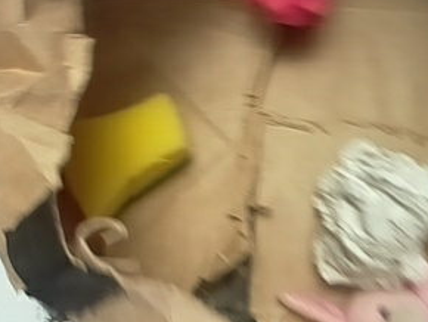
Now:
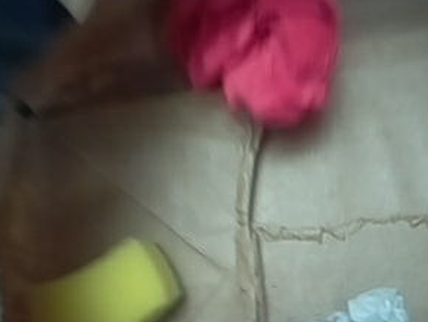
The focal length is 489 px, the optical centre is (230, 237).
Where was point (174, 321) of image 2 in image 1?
[181, 176]
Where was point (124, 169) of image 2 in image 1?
[159, 49]
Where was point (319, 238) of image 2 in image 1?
[310, 130]
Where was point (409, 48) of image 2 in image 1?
out of view
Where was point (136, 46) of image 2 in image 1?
out of view
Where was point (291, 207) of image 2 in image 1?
[290, 103]
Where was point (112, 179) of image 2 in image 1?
[148, 55]
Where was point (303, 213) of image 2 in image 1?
[299, 109]
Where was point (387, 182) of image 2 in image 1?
[368, 97]
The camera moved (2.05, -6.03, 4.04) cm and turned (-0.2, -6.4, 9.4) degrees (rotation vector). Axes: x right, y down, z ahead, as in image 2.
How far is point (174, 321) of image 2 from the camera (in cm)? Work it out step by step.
In image 1: (181, 176)
Lens distortion: small
Corrected for the turn = (181, 176) rotated by (0.2, 6.4, -9.4) degrees = (226, 179)
Parallax in y = 179 − 321 = -142 px
Pixels from centre = 179 − 237 = -58 px
Depth = (focal length × move down − pixels from centre × move ahead) / parallax = (489 × (-6.03) − (-58) × 4.04) / (-142) = (-2948.67 − (-234.32)) / (-142) = -2714.35 / (-142) = 19.1 cm
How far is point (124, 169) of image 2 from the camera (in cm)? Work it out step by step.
In image 1: (159, 49)
Lens distortion: small
Corrected for the turn = (159, 49) rotated by (0.2, 6.4, -9.4) degrees = (184, 59)
Parallax in y = 59 − 169 = -110 px
Pixels from centre = 59 − 237 = -178 px
Depth = (focal length × move down − pixels from centre × move ahead) / parallax = (489 × (-6.03) − (-178) × 4.04) / (-110) = (-2948.67 − (-719.12)) / (-110) = -2229.55 / (-110) = 20.3 cm
